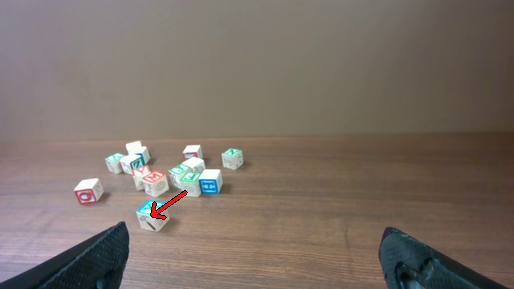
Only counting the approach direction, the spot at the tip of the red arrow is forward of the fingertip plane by 20.8 centimeters.
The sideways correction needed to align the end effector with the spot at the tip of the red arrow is 14.1 centimeters to the left.
